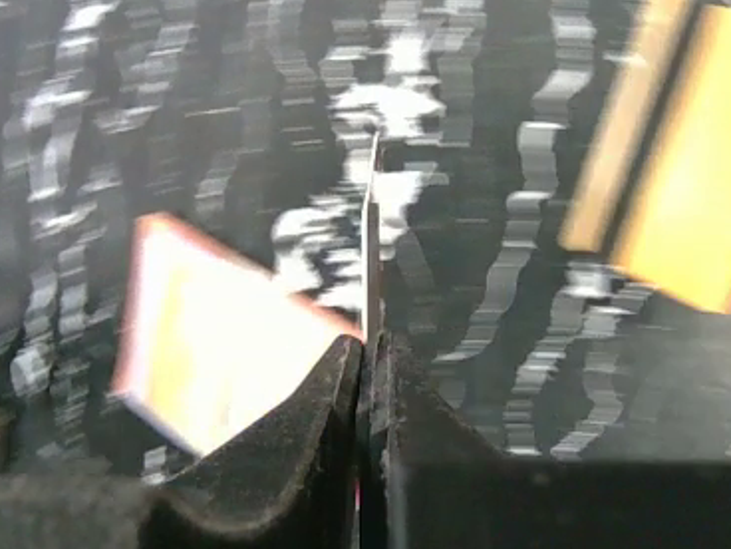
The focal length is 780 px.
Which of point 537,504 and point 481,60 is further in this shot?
point 481,60

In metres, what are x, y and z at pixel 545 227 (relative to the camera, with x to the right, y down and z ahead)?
(0.062, -0.016, 0.266)

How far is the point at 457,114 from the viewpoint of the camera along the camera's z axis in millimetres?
282

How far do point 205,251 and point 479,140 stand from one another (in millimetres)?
152

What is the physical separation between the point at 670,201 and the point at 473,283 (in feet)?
0.260

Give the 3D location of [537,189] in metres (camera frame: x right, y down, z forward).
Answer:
(0.059, -0.029, 0.267)

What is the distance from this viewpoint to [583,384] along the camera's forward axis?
266 mm

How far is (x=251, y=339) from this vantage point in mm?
357

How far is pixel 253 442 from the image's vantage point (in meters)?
0.093

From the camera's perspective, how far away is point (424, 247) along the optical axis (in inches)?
11.86

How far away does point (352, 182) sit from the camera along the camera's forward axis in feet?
1.049

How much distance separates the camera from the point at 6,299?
1.726 feet

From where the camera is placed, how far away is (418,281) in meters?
0.305

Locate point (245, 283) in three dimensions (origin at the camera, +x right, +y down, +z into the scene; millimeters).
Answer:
(-54, 4, 357)

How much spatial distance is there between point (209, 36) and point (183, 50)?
0.81 inches

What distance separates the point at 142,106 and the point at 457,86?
0.629 feet

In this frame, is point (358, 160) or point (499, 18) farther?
point (358, 160)

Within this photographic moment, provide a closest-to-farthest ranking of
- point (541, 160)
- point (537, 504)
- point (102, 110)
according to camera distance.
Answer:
point (537, 504)
point (541, 160)
point (102, 110)

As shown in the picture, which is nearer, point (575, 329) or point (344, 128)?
point (575, 329)

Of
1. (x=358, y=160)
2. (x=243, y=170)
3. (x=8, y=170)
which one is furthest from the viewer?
(x=8, y=170)

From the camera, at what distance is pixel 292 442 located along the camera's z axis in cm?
9.2

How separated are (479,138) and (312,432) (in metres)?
0.200

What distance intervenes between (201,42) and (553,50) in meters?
0.181
